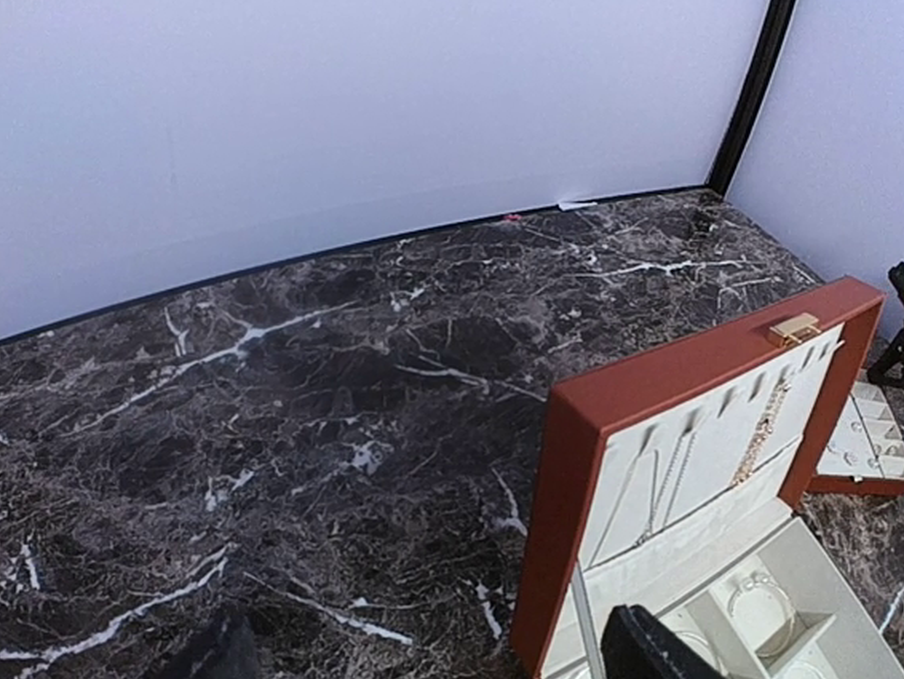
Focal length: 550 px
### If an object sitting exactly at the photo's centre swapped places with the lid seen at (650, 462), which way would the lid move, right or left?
Left

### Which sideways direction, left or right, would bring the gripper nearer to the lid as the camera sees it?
Right

